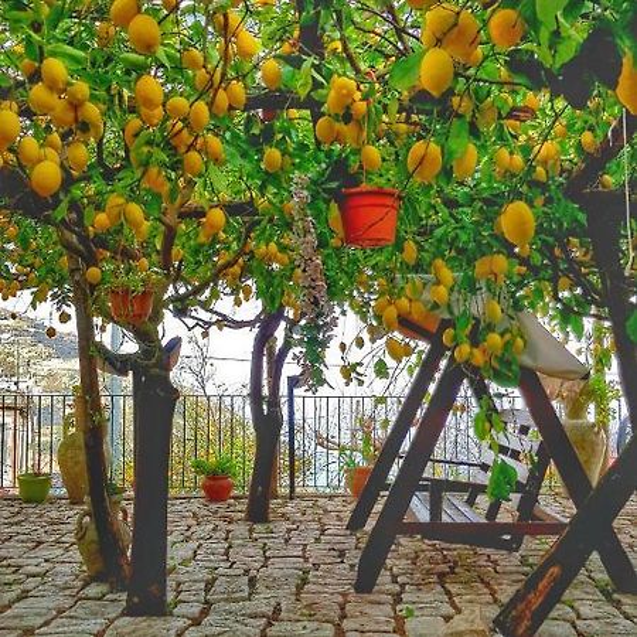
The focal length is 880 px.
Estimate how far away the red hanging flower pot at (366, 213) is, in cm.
325.4
